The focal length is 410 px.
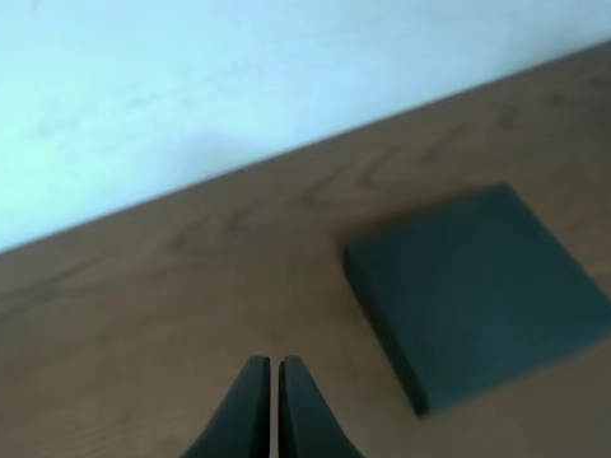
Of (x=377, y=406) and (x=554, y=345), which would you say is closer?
(x=554, y=345)

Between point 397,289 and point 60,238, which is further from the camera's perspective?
point 60,238

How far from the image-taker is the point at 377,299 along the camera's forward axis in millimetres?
430

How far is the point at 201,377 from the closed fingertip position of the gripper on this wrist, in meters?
0.428

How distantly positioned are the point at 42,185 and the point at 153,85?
22.8 centimetres

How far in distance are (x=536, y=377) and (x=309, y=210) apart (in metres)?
0.335

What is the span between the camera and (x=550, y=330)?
40.3 cm

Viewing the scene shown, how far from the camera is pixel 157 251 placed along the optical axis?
0.584 metres

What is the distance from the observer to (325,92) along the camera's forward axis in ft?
2.073

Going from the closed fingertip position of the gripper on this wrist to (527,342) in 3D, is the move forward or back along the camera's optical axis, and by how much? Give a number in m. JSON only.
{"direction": "forward", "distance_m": 0.303}

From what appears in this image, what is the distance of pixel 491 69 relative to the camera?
0.716 metres

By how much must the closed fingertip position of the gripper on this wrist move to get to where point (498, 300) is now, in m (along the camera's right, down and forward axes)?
(0.197, 0.037, 0.326)

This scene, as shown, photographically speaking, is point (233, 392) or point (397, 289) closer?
point (233, 392)

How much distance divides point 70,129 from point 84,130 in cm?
1.7

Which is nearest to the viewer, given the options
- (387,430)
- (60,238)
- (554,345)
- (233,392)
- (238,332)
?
(233,392)

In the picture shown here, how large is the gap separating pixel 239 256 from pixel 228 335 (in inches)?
4.40

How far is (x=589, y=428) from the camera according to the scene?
16.90 inches

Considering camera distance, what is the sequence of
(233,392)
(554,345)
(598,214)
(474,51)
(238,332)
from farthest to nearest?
(474,51) > (598,214) > (238,332) > (554,345) > (233,392)

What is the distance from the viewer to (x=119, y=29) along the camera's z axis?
46.7cm

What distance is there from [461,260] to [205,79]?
1.290 feet

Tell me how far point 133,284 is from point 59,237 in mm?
168

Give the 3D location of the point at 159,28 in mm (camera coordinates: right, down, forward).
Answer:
(-176, -241, 482)

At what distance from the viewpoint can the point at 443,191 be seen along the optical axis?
0.599 m

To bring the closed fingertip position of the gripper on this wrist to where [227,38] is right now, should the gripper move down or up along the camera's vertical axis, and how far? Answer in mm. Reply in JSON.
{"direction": "up", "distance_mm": 277}

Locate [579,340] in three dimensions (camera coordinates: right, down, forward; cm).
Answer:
(25.1, 10.3, 39.9)

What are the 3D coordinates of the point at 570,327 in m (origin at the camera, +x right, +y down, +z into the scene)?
(0.246, 0.092, 0.403)

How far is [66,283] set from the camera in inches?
22.32
